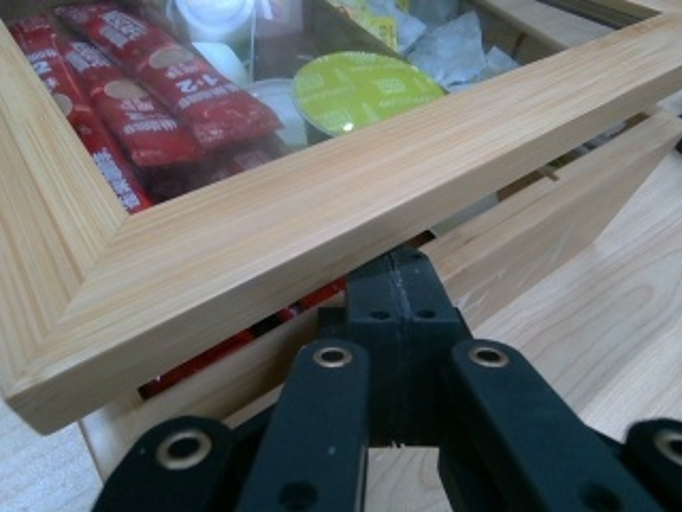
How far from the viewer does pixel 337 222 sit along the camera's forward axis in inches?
3.15

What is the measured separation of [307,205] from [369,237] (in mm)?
13

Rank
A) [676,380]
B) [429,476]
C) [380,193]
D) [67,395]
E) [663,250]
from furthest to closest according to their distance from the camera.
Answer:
1. [663,250]
2. [676,380]
3. [429,476]
4. [380,193]
5. [67,395]

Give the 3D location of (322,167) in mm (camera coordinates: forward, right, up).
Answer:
(89, -4, 17)

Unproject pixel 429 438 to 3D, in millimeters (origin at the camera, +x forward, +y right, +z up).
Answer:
(82, 16, -32)

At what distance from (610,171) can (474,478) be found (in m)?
0.13

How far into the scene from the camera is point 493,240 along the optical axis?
134mm

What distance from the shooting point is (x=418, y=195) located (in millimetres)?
86

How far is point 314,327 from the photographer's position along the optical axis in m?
0.09

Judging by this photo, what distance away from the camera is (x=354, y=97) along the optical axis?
148mm

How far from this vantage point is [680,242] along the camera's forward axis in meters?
0.25

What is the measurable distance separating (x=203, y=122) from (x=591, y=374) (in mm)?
181

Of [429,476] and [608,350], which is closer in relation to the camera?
[429,476]

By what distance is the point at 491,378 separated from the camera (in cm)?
6.6

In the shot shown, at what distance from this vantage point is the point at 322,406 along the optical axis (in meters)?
0.06

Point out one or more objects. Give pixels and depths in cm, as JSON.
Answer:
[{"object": "glazed lid", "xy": [237, 229], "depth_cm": 7.7}]

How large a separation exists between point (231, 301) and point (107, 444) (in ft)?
0.11

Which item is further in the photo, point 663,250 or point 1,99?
point 663,250
